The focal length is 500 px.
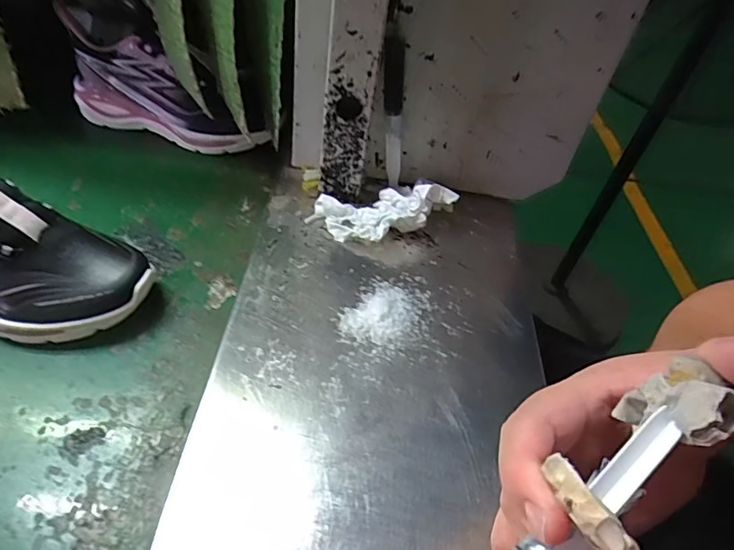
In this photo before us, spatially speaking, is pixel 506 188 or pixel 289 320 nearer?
pixel 289 320

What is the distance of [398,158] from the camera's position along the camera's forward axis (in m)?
0.476

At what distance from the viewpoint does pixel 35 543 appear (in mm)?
283

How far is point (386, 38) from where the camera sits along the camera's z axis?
383 mm

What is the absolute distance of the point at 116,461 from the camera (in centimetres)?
31.9

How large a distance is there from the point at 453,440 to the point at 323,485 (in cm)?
8.8

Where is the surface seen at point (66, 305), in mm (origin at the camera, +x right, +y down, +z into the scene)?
(-212, 21, 355)

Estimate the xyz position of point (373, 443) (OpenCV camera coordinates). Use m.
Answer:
(0.004, 0.107, 0.319)

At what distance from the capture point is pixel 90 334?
0.369 m

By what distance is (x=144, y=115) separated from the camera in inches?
20.72

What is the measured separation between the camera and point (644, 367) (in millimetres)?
197

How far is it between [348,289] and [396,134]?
0.501 feet

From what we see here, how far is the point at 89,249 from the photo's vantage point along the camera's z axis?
370 mm

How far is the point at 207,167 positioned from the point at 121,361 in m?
0.240

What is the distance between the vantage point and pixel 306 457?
306mm

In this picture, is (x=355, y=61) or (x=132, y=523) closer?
(x=132, y=523)

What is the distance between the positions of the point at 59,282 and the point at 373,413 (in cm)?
23.9

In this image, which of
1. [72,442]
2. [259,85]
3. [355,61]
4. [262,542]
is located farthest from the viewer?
[259,85]

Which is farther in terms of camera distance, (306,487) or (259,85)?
(259,85)

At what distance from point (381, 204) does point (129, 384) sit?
0.251 metres

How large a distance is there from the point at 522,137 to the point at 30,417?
44.3cm

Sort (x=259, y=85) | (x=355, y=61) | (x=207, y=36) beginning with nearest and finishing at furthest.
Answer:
(x=355, y=61) < (x=207, y=36) < (x=259, y=85)

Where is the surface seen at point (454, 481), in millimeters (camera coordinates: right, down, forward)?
(53, 127, 309)
